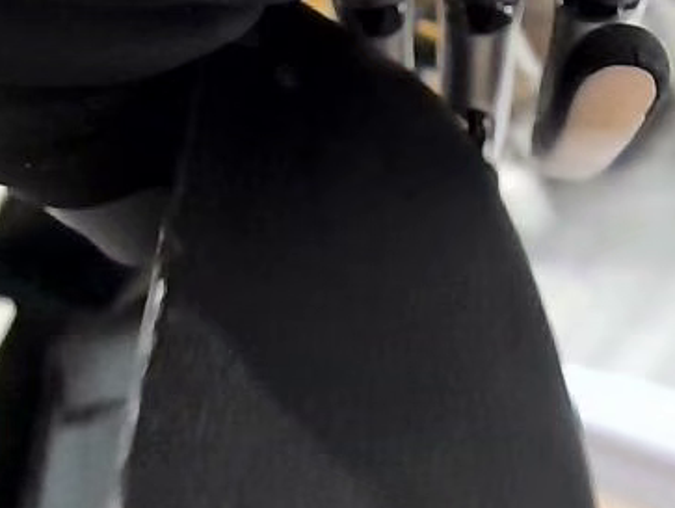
How far off is point column 530, row 414 from whoever took this picture (centimeters)?

6.8 cm

i need the depth for point column 417, row 395
[centimeters]

6.3 cm

Find the distance between point column 328, row 382 and the camera. [centimeters]

6.1 cm

